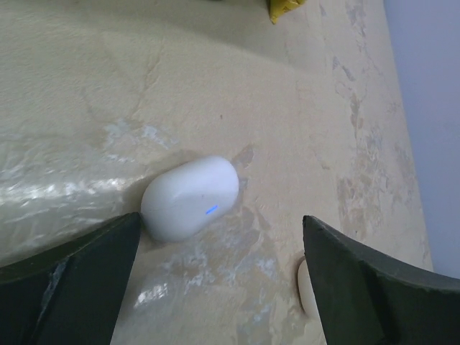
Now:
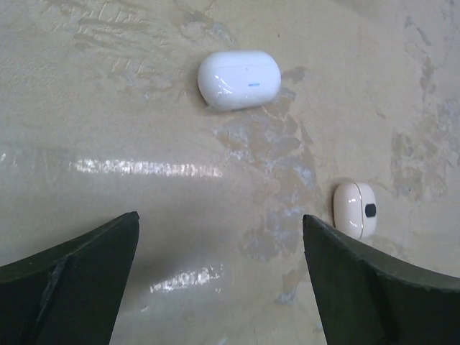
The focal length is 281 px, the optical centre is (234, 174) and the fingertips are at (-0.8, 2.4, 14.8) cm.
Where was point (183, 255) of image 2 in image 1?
out of view
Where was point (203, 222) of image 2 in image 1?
out of view
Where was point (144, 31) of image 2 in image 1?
[54, 169]
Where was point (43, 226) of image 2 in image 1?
out of view
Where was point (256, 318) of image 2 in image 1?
out of view
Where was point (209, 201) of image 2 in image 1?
out of view
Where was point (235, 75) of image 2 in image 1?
[190, 207]
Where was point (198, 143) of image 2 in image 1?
[149, 289]
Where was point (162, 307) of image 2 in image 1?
out of view
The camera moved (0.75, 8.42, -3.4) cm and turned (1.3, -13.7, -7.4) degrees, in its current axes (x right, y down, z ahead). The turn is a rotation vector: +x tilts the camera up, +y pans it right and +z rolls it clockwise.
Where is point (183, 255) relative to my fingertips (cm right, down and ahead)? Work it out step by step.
Same point in image 1: out of view, so can't triangulate
Depth by eye ≈ 18.1 cm
Right of the camera = (x − centre x) × depth ÷ focal length = (183 − 234) × 18.1 ÷ 281 = -3.3 cm
Down from the camera = (y − centre y) × depth ÷ focal length = (255 − 174) × 18.1 ÷ 281 = 5.2 cm
Offset = (right, down, depth) − fingertips = (-3.3, 5.2, 18.1) − (-0.8, 2.4, 14.8) = (-2.5, 2.8, 3.3) cm
Between the fingers? no
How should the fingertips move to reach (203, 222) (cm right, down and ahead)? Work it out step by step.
Same point in image 1: out of view, so can't triangulate
Depth by eye ≈ 19.0 cm
Right of the camera = (x − centre x) × depth ÷ focal length = (203 − 234) × 19.0 ÷ 281 = -2.1 cm
Down from the camera = (y − centre y) × depth ÷ focal length = (222 − 174) × 19.0 ÷ 281 = 3.2 cm
Offset = (right, down, depth) − fingertips = (-2.1, 3.2, 19.0) − (-0.8, 2.4, 14.8) = (-1.3, 0.8, 4.2) cm
Between the fingers? no
